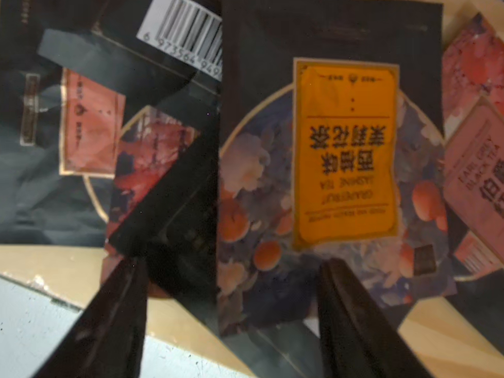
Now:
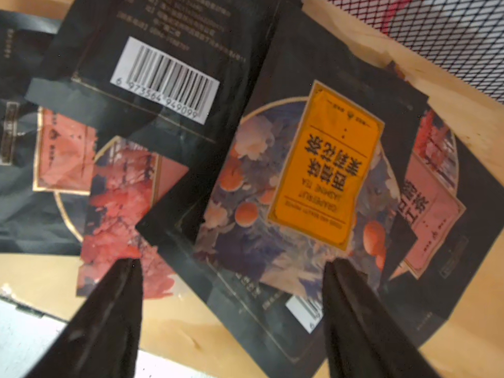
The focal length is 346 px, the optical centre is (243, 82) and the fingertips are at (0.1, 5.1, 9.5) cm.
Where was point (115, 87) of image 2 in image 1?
[142, 44]
